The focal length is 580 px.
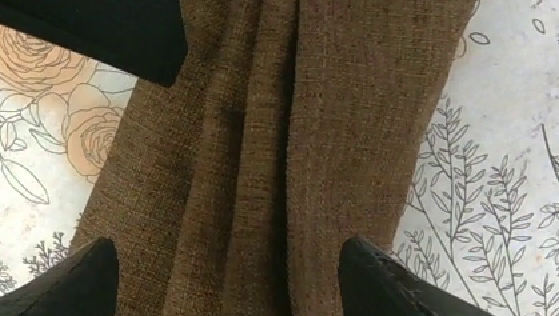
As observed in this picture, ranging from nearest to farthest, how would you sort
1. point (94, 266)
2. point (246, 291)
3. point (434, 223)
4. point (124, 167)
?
1. point (94, 266)
2. point (246, 291)
3. point (124, 167)
4. point (434, 223)

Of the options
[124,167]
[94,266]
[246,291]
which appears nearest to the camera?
[94,266]

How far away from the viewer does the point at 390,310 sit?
4.01 inches

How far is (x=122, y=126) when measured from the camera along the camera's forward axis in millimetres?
180

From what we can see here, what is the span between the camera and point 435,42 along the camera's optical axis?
0.176m

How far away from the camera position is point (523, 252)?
20.4 centimetres

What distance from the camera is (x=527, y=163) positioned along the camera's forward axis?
201 mm

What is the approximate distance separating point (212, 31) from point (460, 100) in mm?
85

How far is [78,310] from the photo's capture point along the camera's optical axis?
0.108 meters

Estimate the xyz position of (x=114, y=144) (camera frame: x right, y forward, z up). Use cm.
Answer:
(-5.3, 18.1, 0.4)

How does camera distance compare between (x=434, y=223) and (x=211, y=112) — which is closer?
(x=211, y=112)

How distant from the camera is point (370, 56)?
0.168 meters

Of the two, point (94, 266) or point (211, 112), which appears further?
point (211, 112)

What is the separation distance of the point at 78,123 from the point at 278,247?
0.083 metres

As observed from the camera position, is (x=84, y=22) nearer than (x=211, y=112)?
Yes

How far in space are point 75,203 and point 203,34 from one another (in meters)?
0.073

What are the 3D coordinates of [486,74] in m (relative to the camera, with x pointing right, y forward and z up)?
(0.067, 0.196, 0.027)

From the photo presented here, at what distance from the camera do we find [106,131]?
0.622 ft

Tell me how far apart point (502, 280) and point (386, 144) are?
0.237 ft

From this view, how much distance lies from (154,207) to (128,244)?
0.014 m

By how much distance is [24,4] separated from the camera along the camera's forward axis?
11.5 centimetres

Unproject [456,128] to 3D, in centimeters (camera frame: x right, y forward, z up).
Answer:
(5.8, 19.7, 1.0)

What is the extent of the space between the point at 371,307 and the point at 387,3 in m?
0.092
